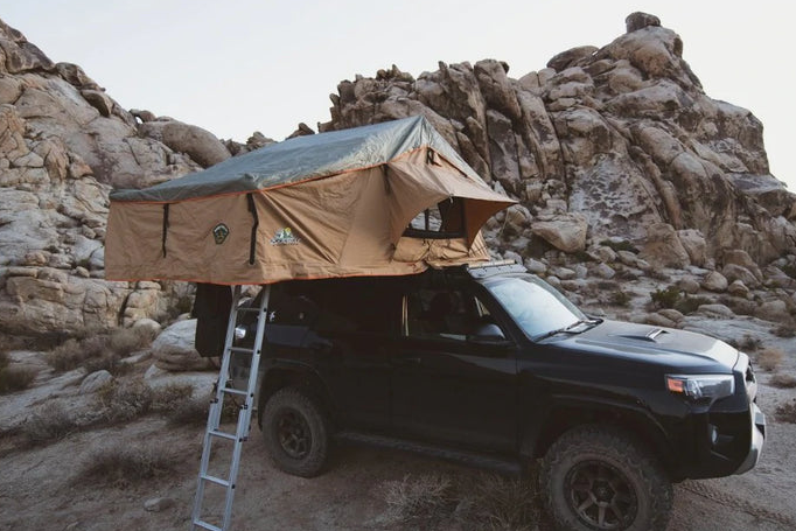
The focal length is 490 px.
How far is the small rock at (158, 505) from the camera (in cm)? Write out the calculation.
Endpoints: (143, 508), (173, 502)
True size: about 29.6 cm
Apparent size = sqrt((173 - 143)^2 + (508 - 502)^2) = 31 px
Depth = focal length * true size / apparent size = 490 * 29.6 / 31 = 467.9 cm
